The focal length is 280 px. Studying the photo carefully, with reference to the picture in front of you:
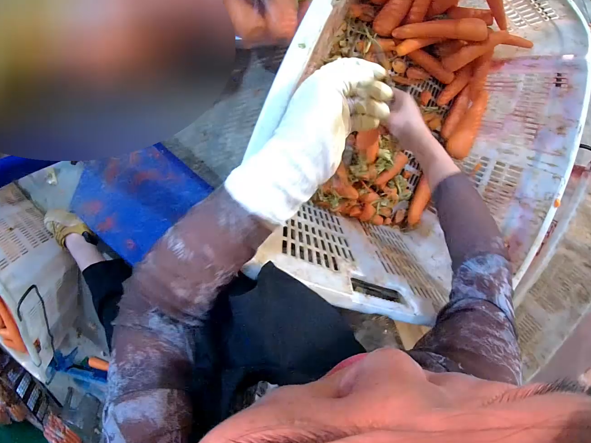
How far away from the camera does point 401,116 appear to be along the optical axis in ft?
1.282

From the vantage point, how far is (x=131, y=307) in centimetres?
22.2

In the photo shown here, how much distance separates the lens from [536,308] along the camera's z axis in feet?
2.064

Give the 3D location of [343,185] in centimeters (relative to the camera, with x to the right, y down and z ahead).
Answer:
(9.6, -7.3, 55.4)

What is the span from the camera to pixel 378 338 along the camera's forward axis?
2.477ft

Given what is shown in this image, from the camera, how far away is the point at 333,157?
225 mm

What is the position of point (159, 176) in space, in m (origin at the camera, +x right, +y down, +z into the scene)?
(-0.292, -0.093, 0.540)

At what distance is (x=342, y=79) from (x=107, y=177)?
59.4 cm

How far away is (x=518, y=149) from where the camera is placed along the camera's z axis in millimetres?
409

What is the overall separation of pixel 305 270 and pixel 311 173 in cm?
16.4

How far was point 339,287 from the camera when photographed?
0.343 m

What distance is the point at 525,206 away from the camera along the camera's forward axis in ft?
1.226

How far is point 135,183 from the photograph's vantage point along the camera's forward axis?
53.8cm

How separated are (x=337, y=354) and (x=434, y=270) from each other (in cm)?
34.8

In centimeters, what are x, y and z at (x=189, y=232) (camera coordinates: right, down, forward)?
(-9.1, 1.0, 22.6)
